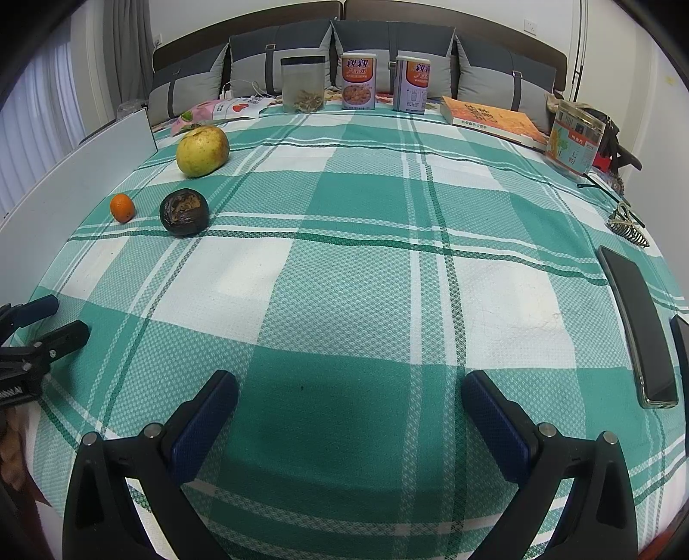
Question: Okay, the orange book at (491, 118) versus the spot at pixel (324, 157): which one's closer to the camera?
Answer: the spot at pixel (324, 157)

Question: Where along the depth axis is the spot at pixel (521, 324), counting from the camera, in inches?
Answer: 5.0in

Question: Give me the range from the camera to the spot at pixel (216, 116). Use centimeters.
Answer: 39.2cm

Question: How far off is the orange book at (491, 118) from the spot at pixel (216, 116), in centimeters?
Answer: 53.8cm

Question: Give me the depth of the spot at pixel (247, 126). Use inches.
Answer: 14.2in

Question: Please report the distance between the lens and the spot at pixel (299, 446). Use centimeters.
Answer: 9.2cm

